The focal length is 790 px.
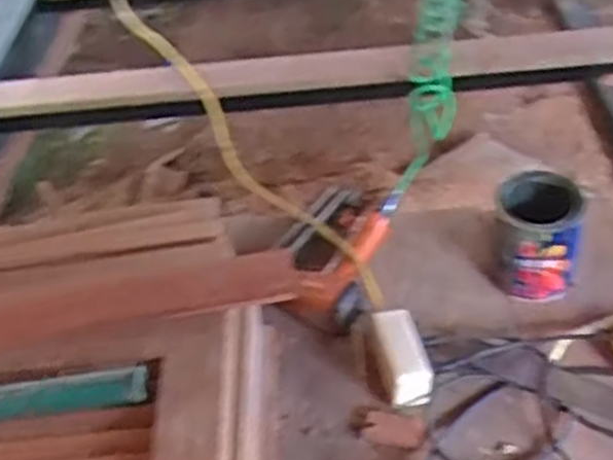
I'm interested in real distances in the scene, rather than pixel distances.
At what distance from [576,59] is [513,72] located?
4.36 inches

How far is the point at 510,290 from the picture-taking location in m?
0.99

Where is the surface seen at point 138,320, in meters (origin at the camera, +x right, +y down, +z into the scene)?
(-0.167, 0.090, 0.797)

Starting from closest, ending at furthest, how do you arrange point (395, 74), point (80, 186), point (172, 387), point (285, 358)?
point (172, 387), point (285, 358), point (395, 74), point (80, 186)

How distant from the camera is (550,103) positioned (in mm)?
2585

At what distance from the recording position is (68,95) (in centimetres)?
146.6

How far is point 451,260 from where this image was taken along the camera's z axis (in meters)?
1.01

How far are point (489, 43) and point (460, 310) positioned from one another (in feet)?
1.87

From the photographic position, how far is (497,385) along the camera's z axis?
2.875 feet

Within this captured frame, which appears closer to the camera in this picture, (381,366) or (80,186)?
(381,366)

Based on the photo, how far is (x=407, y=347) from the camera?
89.3 centimetres

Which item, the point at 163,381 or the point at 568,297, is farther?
the point at 568,297

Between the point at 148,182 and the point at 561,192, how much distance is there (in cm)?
170.6

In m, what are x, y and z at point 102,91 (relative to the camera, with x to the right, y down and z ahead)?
(-0.366, -0.249, 1.444)

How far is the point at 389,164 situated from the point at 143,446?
217.7cm

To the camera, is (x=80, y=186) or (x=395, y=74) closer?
(x=395, y=74)

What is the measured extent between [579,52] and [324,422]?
857 mm

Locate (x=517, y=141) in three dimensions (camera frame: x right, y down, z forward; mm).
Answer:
(773, -324, 2878)

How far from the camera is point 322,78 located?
4.858ft

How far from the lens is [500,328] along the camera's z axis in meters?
0.96

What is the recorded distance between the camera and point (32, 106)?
1493 millimetres

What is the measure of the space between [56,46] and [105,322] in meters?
1.29

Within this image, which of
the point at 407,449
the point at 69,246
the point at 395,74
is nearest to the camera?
the point at 407,449
